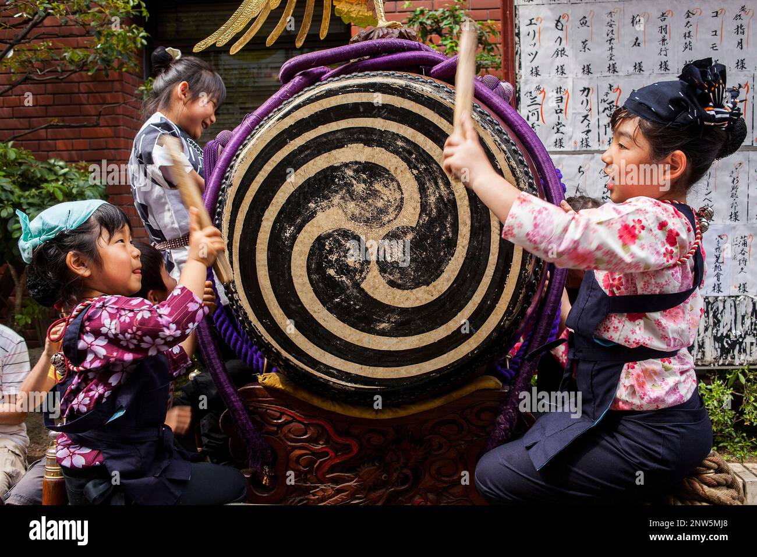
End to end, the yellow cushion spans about 1.6 feet.
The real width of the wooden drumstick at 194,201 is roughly 0.1 feet.
